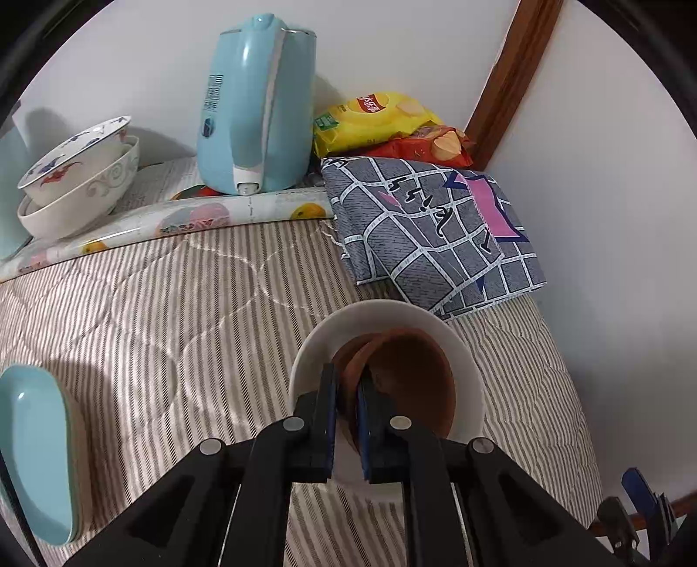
the spot at 424,164 z distance from camera:
270 millimetres.
viewer distance to the spot at 154,437:
139 millimetres.
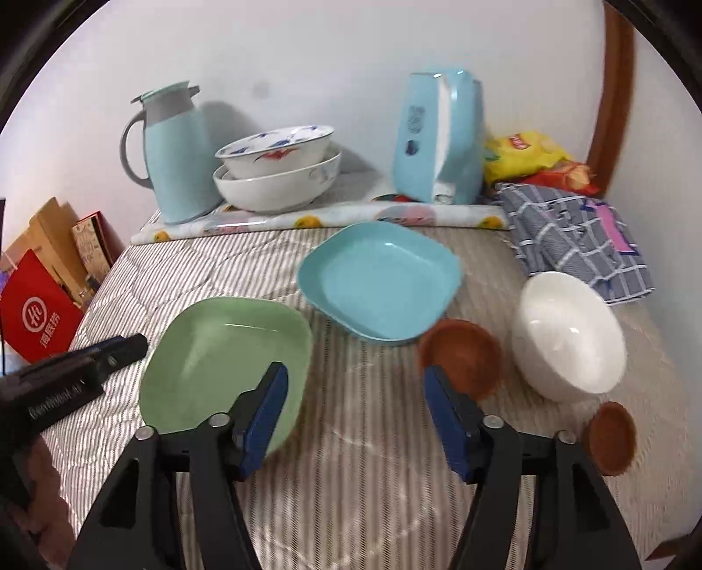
the spot at 425,100 z distance from camera:
278 millimetres.
viewer distance to the spot at 377,185:
431 millimetres.
